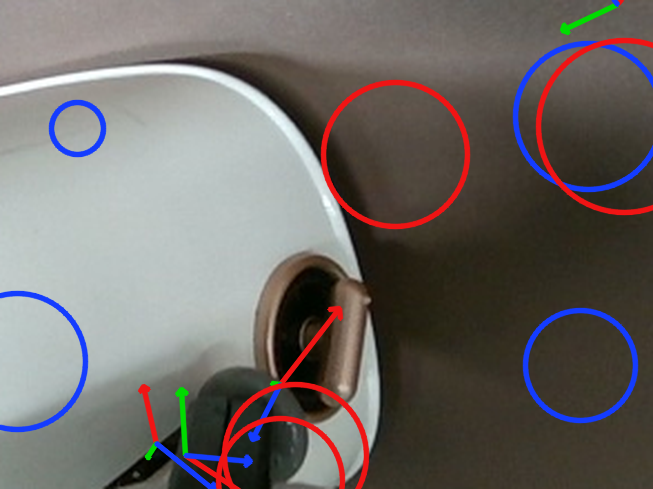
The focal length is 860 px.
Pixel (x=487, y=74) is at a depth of 20.2 centimetres.
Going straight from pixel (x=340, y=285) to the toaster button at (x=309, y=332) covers 1.3 centimetres.
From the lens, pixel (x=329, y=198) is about 21.8 centimetres away.
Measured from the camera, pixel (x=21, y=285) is 15.2 centimetres away.
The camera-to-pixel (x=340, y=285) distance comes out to 20.4 centimetres.
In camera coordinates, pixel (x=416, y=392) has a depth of 24.9 centimetres.
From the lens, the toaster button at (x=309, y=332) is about 20.4 centimetres away.
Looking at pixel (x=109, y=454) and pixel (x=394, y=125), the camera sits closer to pixel (x=109, y=454).
